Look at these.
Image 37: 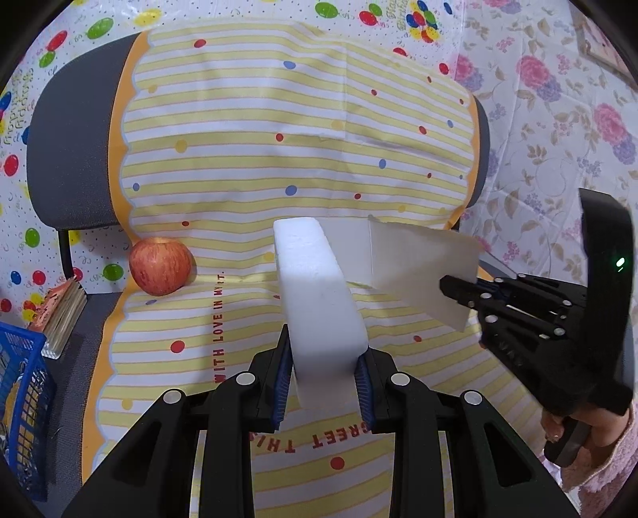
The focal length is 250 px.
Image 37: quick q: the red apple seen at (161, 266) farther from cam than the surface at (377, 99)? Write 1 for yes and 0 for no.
0
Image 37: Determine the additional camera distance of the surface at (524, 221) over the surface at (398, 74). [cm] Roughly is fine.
21
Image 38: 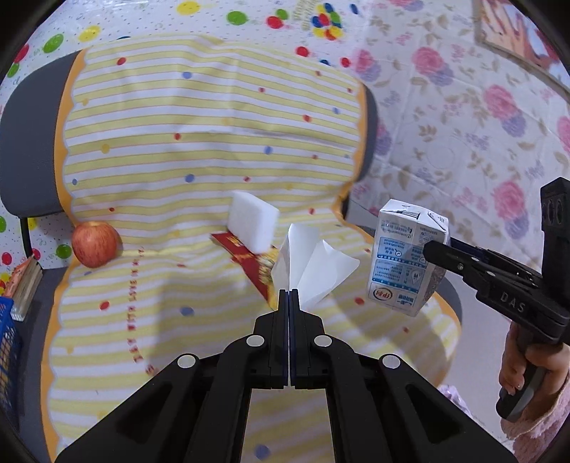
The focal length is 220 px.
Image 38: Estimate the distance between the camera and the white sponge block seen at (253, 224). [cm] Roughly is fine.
31
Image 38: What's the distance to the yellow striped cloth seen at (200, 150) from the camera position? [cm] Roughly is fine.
28
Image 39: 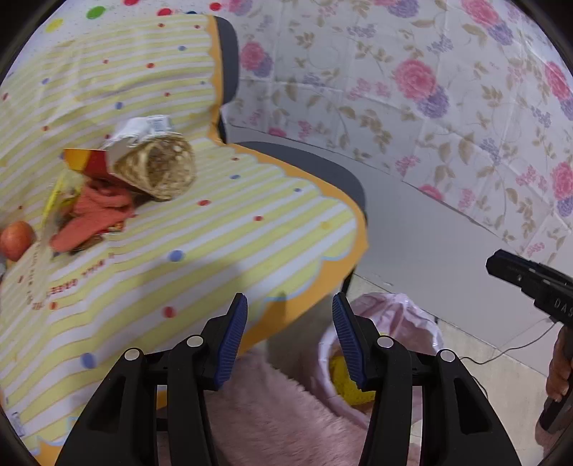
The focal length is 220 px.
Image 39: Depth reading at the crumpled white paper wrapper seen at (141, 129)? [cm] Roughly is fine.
22
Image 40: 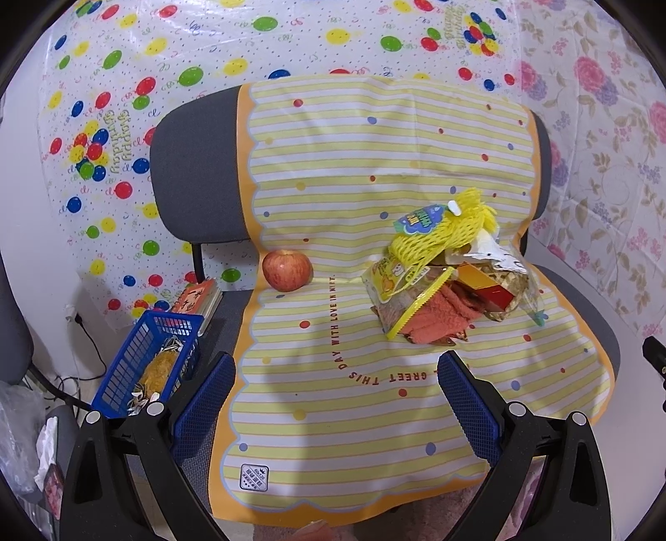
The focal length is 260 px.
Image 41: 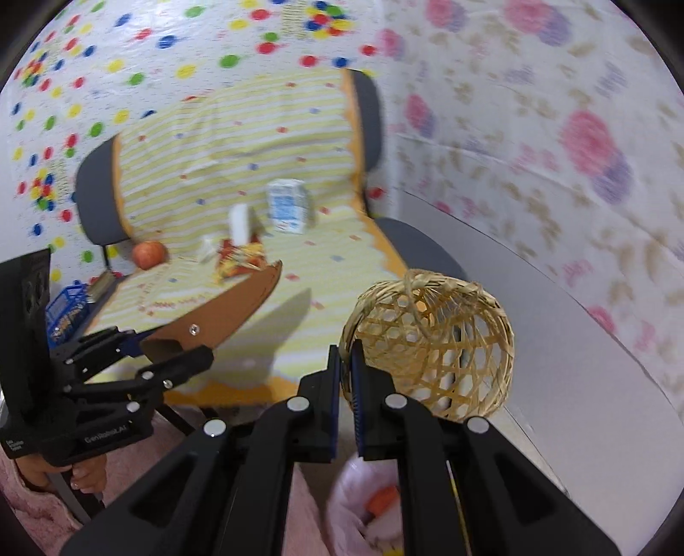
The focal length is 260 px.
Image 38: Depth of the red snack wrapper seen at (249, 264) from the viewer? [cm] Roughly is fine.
29
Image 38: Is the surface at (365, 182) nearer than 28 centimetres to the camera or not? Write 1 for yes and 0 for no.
0
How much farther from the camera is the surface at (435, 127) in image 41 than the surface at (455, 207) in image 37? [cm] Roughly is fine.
15
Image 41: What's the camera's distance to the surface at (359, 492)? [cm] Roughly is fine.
34
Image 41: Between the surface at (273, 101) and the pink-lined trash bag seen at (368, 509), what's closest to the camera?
pink-lined trash bag seen at (368, 509)
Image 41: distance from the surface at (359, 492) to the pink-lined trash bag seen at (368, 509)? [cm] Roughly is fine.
8
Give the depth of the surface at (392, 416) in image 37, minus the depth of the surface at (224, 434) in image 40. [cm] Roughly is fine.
-16
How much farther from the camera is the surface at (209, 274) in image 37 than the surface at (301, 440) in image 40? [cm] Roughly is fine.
9
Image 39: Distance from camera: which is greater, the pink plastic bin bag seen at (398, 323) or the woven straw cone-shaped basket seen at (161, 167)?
pink plastic bin bag
